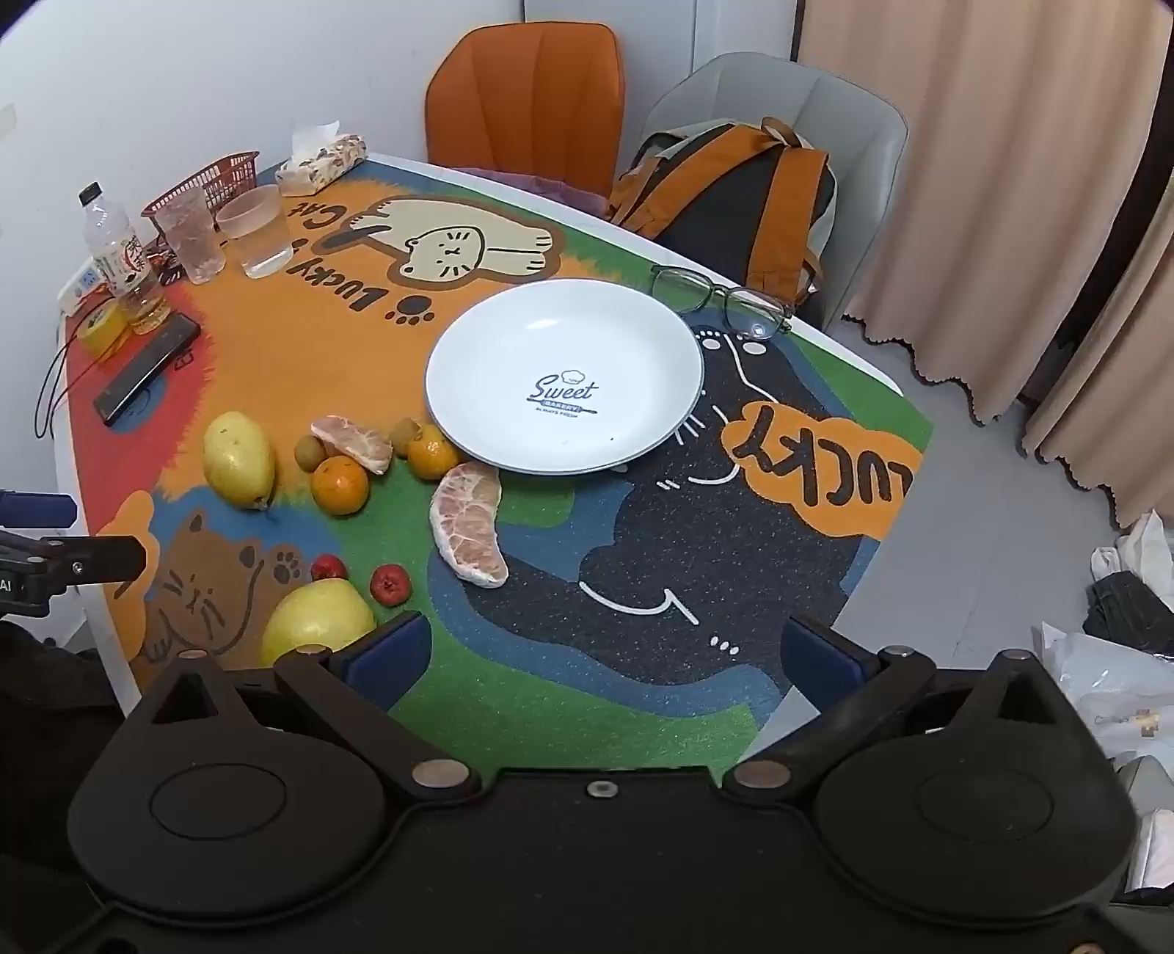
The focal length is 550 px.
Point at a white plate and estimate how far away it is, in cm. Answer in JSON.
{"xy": [560, 376], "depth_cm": 43.0}
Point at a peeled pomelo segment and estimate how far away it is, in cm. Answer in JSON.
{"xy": [462, 511], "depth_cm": 34.7}
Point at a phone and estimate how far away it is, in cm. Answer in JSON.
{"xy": [177, 332], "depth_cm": 48.7}
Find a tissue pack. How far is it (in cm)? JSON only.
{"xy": [299, 177], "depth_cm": 65.8}
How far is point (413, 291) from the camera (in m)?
0.514
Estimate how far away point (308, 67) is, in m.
0.727
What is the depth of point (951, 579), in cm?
112.3
